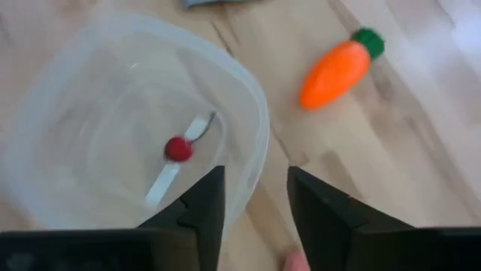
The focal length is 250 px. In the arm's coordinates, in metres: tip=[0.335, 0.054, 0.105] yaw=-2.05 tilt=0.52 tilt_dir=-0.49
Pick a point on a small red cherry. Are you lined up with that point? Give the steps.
Small red cherry: at (179, 149)
Spot straight below the gripper: (249, 175)
Gap right in the picture ≈ -0.063 m
Gap up in the picture ≈ 0.023 m
Picture right, in the arm's axes = (cos(yaw), sin(yaw)) = (cos(-2.05), sin(-2.05)) = (-0.461, -0.887)
Picture up, in the arm's axes = (-sin(yaw), cos(yaw)) = (0.887, -0.461)
Move = gap right × picture right + gap up × picture up = -0.063 × (-0.461, -0.887) + 0.023 × (0.887, -0.461) = (0.049, 0.045) m
Target = tip + move = (0.335, 0.054) + (0.049, 0.045) = (0.384, 0.099) m
Distance to move = √(0.049² + 0.045²) = 0.067 m
Lined up (within 0.02 m)? 0.067 ≥ 0.02, so no
